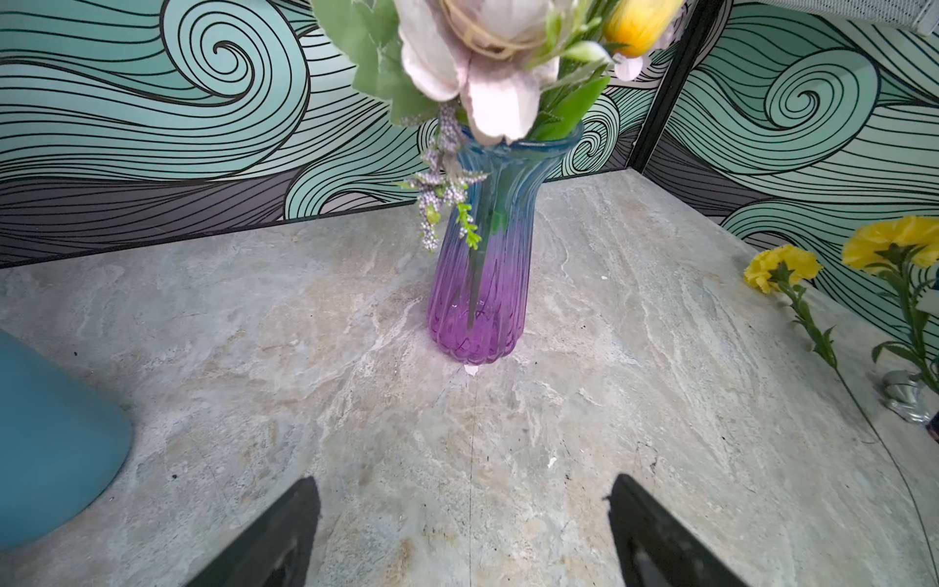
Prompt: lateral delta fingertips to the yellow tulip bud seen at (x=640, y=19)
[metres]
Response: right 0.094 metres

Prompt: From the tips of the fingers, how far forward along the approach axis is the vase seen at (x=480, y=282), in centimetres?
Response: 19.3 centimetres

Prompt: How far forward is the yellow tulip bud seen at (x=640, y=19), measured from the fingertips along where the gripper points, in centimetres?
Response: 15.5 centimetres

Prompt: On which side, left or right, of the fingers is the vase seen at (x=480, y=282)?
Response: right

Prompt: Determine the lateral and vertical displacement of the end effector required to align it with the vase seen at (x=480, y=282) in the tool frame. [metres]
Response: right 0.015 metres, down 0.026 metres

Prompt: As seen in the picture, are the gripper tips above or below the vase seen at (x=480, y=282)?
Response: below

